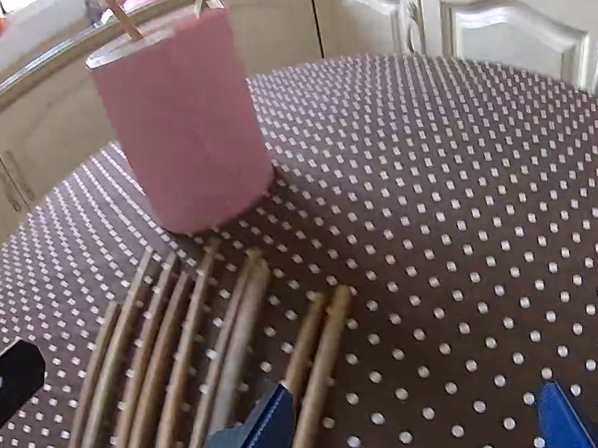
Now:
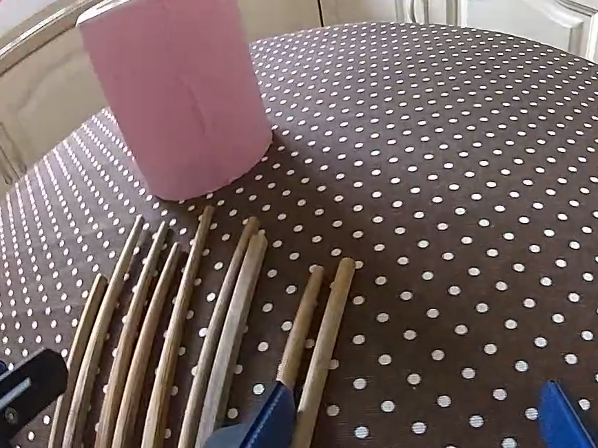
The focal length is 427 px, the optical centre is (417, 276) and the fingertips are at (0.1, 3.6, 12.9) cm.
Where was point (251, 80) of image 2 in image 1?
[252, 120]
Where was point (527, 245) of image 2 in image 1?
[508, 269]
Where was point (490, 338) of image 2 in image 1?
[471, 356]
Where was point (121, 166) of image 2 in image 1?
[131, 200]
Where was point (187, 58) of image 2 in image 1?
[192, 103]
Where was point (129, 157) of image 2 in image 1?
[139, 192]
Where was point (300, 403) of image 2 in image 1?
[301, 416]
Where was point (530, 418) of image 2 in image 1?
[509, 429]
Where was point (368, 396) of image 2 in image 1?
[360, 409]
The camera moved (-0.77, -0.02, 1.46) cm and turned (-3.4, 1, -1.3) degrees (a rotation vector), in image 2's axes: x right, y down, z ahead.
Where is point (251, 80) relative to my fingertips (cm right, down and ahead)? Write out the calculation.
Match in image 1: (252, 120)
Lens distortion: too large to triangulate
Depth by eye ≈ 18.3 cm
Right of the camera ≈ -8.2 cm
Down from the camera ≈ -9.7 cm
Offset = (right, down, depth) - fingertips = (-8.2, -9.7, 18.3) - (0.1, 3.6, 12.9) = (-8.3, -13.3, 5.4) cm
Is that point where the fingertips would close? no
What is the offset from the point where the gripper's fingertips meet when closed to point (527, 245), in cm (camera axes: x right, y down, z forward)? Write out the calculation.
Match in image 1: (508, 269)
Lens distortion: small
Corrected for the turn = (508, 269) rotated by (3.4, -1, 1.3) degrees = (501, 246)
Disparity in x = 501 - 527 = -26 px
Pixels from centre = 501 - 417 = 84 px
Depth = (focal length · move right - pixels from centre · move ahead) / disparity = (427 · (-0.77) - 84 · 1.46) / (-26) = (-328.79 - 122.64) / (-26) = -451.43 / (-26) = 17.4 cm
Right of the camera = (x - centre x) · depth / focal length = (527 - 417) · 17.4 / 427 = 4.5 cm
Down from the camera = (y - centre y) · depth / focal length = (245 - 276) · 17.4 / 427 = -1.3 cm
Offset = (right, down, depth) - fingertips = (4.5, -1.3, 17.4) - (0.1, 3.6, 12.9) = (4.4, -4.9, 4.5) cm
Is that point where the fingertips would close? no
